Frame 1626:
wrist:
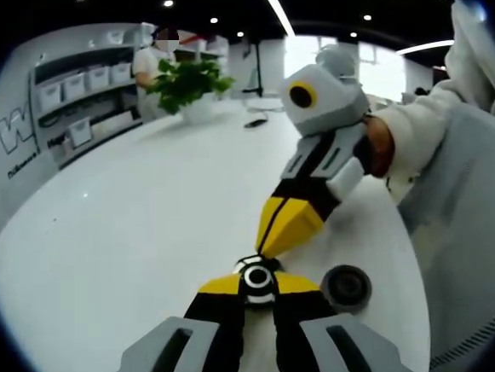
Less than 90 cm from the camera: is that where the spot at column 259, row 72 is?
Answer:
no
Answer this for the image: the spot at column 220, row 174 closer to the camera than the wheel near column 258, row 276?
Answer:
no
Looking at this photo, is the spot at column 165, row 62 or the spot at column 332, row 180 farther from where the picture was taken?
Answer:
spot at column 165, row 62
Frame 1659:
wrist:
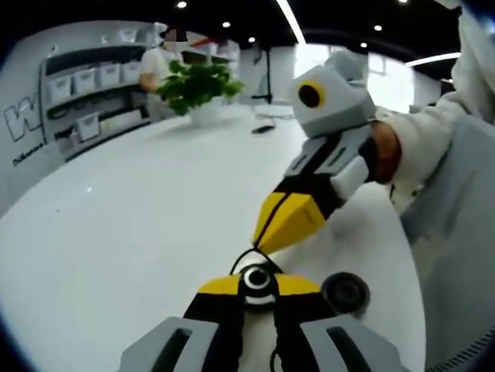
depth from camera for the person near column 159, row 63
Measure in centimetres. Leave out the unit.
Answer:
111.4
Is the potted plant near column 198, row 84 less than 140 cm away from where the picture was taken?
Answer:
yes
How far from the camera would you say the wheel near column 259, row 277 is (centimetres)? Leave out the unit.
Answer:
11.6
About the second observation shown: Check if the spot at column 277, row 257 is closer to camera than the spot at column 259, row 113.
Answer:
yes
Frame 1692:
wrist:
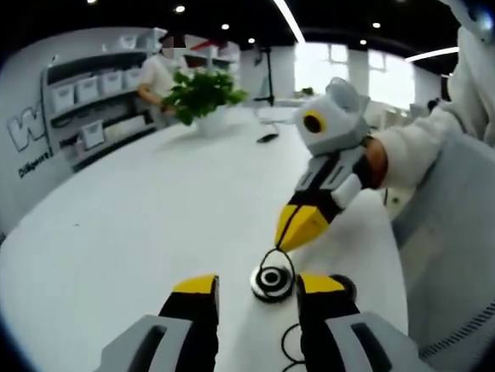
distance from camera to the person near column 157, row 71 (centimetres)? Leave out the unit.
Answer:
116.2
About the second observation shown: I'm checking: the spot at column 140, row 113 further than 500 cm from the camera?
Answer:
no
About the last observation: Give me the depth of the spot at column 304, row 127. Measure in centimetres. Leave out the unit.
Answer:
19.4
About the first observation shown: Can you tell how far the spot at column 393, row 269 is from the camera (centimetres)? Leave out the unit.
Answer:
11.8
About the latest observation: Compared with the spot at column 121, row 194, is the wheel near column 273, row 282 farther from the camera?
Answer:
no
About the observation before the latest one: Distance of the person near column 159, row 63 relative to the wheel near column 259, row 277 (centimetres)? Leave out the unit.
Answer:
164.2
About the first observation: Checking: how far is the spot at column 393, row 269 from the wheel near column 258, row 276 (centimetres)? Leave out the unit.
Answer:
13.3
